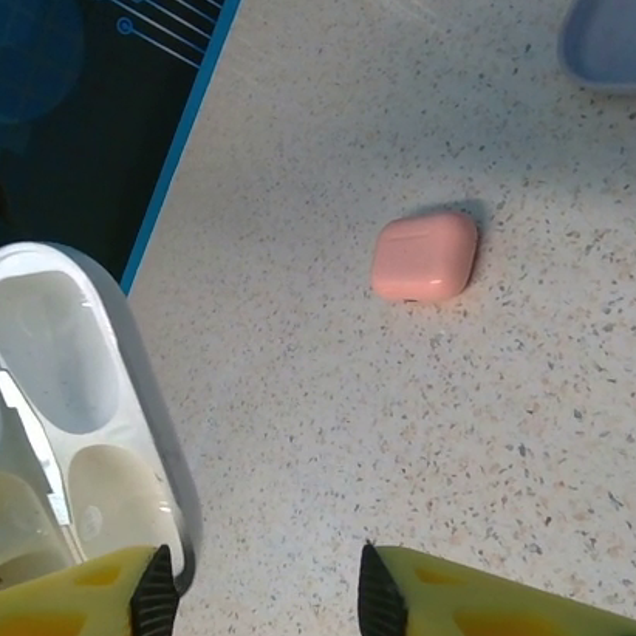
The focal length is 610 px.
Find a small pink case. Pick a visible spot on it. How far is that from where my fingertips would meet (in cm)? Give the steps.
Where the fingertips would meet: pixel (265, 574), depth: about 9.3 cm
Small pink case: pixel (424, 254), depth: about 29.2 cm
Forward = object depth - fingertip depth = 29.2 - 9.3 = 19.9 cm
Right of the fingertips: about 8.0 cm
Down from the fingertips: about -8.1 cm
Distance = sqrt(forward^2 + right^2 + down^2) = sqrt(19.9^2 + 8.0^2 + (-8.1)^2) = 22.9 cm
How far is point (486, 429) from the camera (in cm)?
26.3
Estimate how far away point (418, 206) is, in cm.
33.5
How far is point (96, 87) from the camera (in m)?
0.686
